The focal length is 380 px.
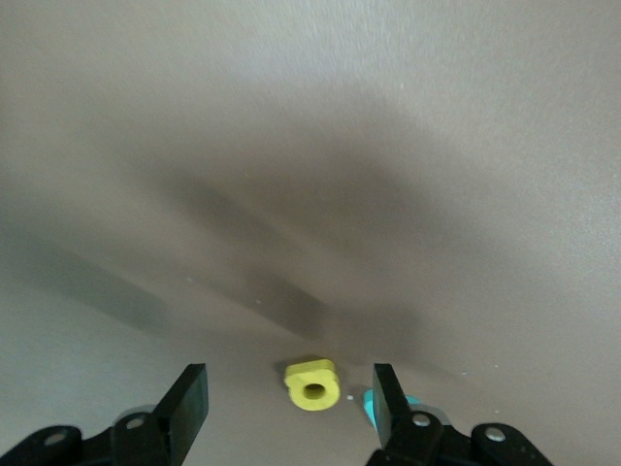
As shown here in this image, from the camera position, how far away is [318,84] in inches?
5.49

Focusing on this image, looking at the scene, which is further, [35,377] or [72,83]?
[35,377]

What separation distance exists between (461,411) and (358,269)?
0.100 meters

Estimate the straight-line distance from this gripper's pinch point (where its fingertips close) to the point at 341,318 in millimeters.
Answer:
35

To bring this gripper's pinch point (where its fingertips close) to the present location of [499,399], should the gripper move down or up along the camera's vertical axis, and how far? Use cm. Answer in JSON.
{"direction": "down", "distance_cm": 2.1}

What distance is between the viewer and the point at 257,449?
208 millimetres

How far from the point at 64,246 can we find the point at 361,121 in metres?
0.139

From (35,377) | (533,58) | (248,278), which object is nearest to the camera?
(533,58)

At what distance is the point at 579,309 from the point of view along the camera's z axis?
0.563ft

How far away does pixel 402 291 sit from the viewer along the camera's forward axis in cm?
17.0

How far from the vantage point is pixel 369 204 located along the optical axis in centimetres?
15.6

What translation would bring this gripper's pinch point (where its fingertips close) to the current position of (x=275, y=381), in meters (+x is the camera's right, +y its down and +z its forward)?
(-0.009, 0.010, 0.025)

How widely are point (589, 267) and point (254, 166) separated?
152mm

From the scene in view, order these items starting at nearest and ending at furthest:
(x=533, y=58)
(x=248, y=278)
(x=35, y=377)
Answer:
(x=533, y=58) → (x=248, y=278) → (x=35, y=377)

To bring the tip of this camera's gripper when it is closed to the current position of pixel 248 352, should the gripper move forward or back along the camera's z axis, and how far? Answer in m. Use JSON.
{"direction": "forward", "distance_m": 0.019}

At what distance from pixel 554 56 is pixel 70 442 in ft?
0.647

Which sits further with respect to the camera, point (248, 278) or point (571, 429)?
point (571, 429)

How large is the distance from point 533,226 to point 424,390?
3.77 inches

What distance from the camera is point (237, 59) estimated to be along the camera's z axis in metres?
0.137

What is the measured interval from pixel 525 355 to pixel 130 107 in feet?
0.681

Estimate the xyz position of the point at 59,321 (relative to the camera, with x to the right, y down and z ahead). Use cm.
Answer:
(-12.2, 4.1, 17.9)

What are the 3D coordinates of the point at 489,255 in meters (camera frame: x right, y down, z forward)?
(0.077, 0.008, 0.163)

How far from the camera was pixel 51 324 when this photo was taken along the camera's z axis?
18.0 cm

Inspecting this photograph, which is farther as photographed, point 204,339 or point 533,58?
point 204,339

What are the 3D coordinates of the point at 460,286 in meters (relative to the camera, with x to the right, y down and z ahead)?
(0.066, 0.022, 0.169)

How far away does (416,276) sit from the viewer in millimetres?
167

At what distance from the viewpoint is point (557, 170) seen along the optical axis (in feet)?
0.490
